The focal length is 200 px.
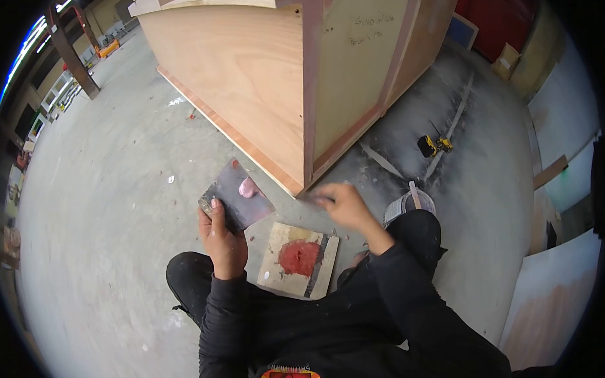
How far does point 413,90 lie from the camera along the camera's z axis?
3.950 ft

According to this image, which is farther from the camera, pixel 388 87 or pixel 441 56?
pixel 441 56

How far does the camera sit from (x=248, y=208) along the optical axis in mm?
330

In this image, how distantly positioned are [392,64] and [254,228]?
0.94 metres

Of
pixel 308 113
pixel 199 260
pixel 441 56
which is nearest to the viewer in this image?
pixel 199 260

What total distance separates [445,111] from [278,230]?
4.638 feet

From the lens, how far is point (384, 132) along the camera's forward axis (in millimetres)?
1055

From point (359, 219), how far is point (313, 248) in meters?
0.48

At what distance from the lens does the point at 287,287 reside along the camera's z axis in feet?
2.42

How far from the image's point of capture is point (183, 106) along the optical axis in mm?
1149

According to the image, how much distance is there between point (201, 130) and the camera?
3.501ft

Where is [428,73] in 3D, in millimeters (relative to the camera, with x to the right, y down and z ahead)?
(1125, -1019, 1321)

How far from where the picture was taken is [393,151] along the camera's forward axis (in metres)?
1.01

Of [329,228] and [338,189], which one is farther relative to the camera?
[329,228]

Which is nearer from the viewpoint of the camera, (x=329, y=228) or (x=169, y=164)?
(x=329, y=228)

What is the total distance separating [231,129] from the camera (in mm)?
926

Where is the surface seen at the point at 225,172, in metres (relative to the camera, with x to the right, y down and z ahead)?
(-0.128, -0.026, 0.317)

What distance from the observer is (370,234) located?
1.176 ft

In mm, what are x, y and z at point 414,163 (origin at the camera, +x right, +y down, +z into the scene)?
(614, -139, 980)

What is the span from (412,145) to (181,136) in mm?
1394

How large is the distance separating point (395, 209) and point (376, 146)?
0.43 metres

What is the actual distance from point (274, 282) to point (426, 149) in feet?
3.33

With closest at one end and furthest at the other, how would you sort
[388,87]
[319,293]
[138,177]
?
[319,293] < [388,87] < [138,177]
